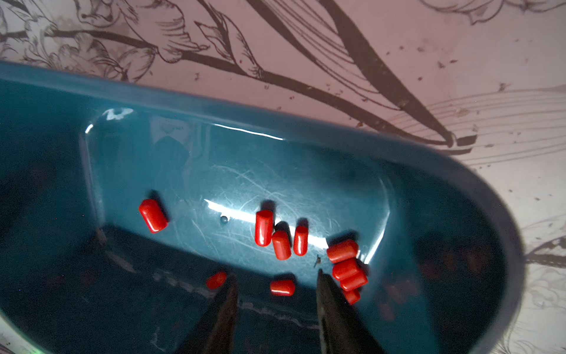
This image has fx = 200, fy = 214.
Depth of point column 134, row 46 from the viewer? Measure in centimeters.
12.4 centimeters
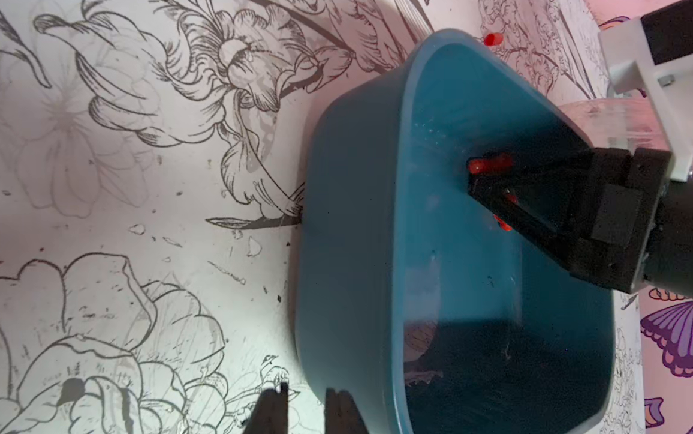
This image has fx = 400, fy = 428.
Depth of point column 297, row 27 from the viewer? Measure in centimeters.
18.9 centimeters
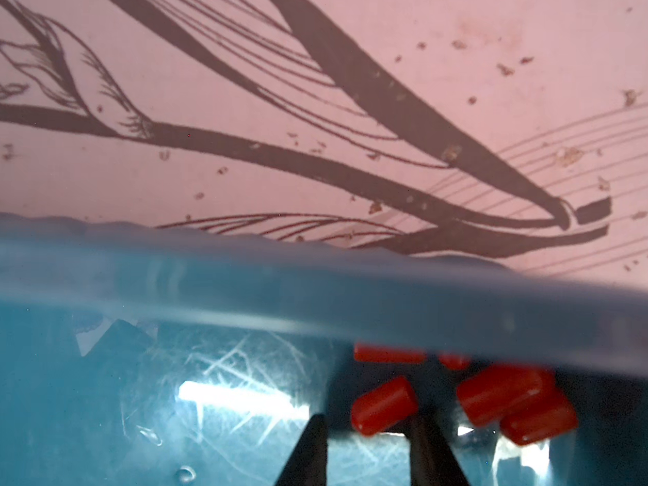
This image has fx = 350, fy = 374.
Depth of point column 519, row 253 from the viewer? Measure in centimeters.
8.6 centimeters
